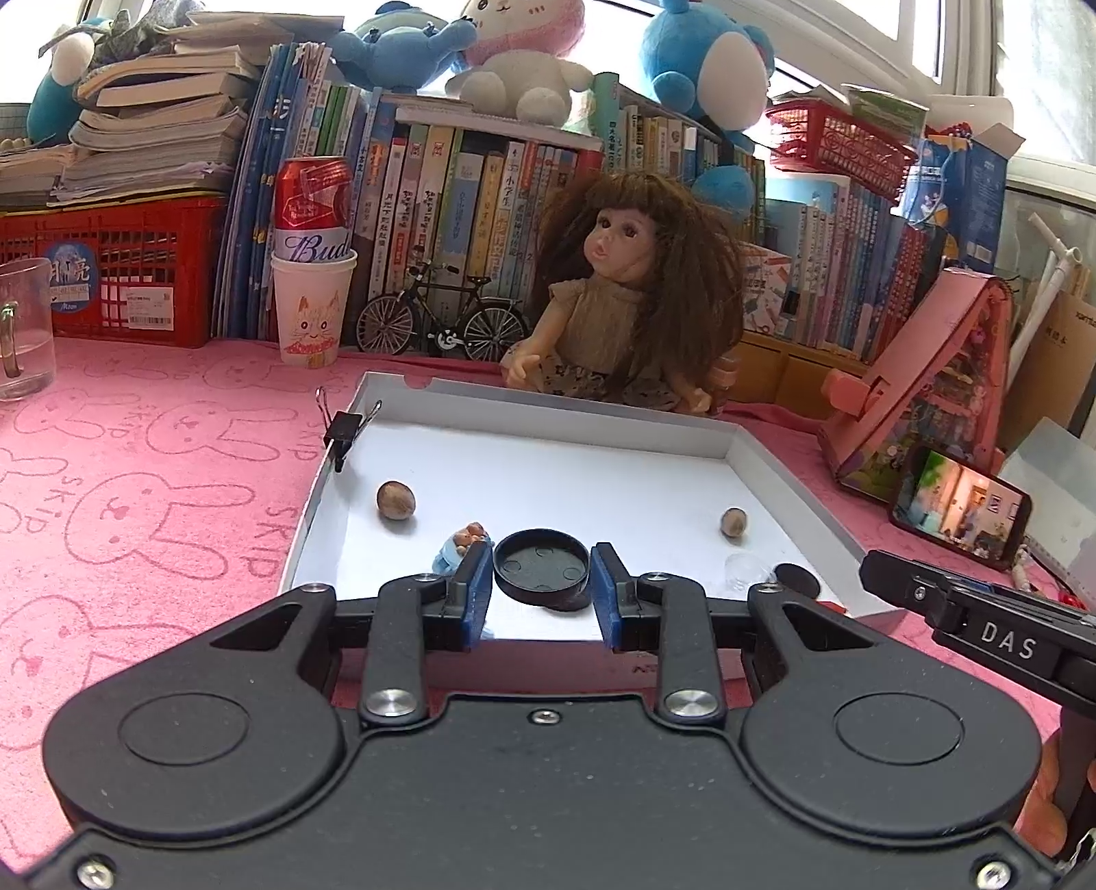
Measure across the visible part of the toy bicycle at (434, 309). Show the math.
Real size ≈ 15.6 cm
Opposite edges: (366, 305), (521, 315)
Size in the image = √((521 - 366)² + (315 - 305)²) = 155 px
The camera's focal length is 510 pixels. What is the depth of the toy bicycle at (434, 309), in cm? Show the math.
Depth = focal length × real size / size in the image = 510 × 15.6 / 155 = 51.3 cm
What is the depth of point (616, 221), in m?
0.40
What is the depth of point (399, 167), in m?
0.43
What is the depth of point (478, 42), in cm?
45.3
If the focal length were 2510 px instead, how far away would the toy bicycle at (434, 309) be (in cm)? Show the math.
Depth = focal length × real size / size in the image = 2510 × 15.6 / 155 = 252.6 cm
